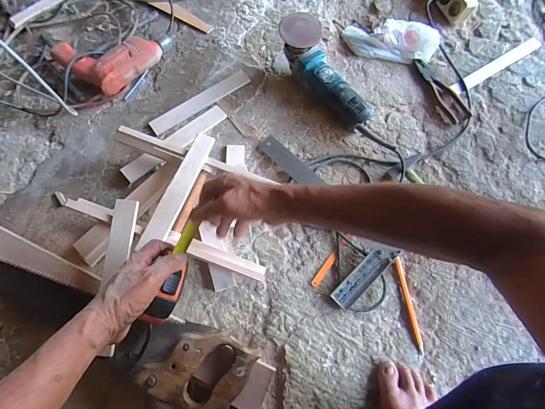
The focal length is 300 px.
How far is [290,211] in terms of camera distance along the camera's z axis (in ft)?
1.18

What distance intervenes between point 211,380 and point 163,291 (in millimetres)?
204

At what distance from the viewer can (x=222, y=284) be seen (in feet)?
1.77

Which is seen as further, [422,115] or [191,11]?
[191,11]

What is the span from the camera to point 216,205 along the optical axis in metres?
0.37

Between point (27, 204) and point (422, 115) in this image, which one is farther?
point (422, 115)

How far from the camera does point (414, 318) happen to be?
21.51 inches

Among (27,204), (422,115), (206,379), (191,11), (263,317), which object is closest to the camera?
(206,379)

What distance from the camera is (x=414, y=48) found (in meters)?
0.73

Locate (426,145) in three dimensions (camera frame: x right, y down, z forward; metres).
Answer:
(0.349, -0.135, 0.678)

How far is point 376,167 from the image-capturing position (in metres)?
0.64

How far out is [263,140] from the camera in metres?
0.65

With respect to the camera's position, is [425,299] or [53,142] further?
[53,142]

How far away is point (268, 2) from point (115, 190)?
0.63 meters

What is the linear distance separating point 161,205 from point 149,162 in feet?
0.45

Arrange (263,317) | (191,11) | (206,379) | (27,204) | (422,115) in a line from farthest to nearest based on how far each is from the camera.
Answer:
(191,11)
(422,115)
(27,204)
(263,317)
(206,379)

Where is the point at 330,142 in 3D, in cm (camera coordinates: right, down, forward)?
(12.9, -13.7, 65.8)

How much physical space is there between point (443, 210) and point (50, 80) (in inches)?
34.71

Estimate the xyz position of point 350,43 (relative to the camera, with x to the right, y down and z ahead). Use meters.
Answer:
(0.198, -0.409, 0.760)

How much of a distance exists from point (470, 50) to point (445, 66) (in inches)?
3.71

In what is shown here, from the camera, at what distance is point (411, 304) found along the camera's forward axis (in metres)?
0.56

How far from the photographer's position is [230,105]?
2.224ft

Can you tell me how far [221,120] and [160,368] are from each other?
489 mm
